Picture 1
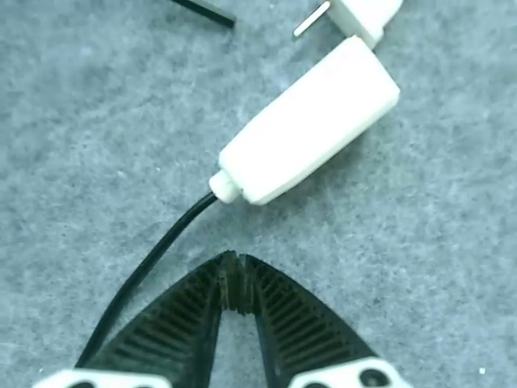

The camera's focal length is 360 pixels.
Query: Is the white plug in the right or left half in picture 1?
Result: right
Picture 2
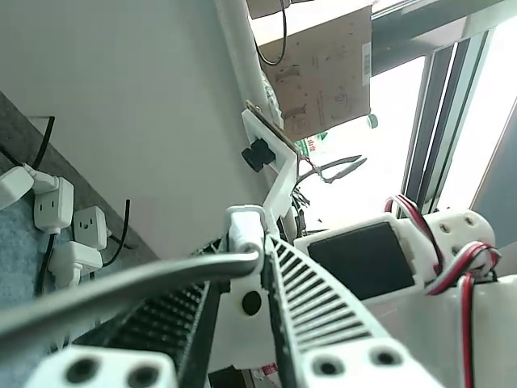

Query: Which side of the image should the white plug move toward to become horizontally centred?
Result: right
